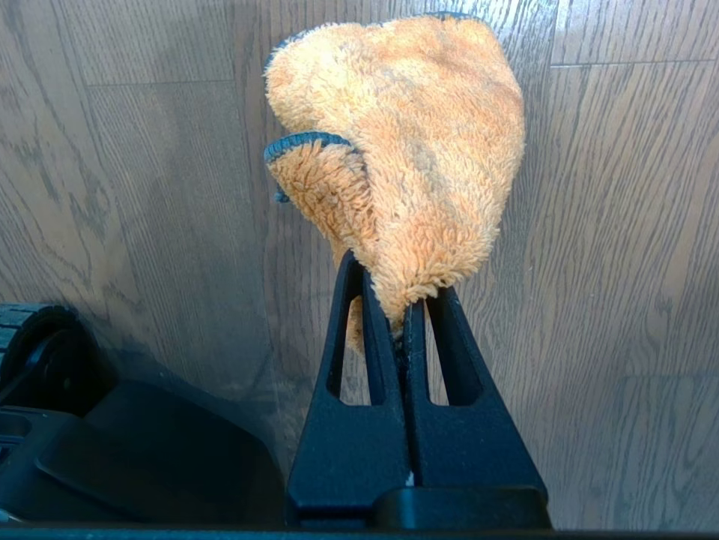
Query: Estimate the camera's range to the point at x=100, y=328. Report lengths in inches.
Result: About 20.2 inches
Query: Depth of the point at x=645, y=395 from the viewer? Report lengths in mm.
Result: About 536 millimeters
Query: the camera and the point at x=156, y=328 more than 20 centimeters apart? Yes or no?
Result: Yes
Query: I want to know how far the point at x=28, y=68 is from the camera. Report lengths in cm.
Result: About 39.4 centimeters
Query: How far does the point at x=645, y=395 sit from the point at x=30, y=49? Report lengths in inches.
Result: About 27.1 inches
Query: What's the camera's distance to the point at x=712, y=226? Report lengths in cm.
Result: About 44.6 centimeters
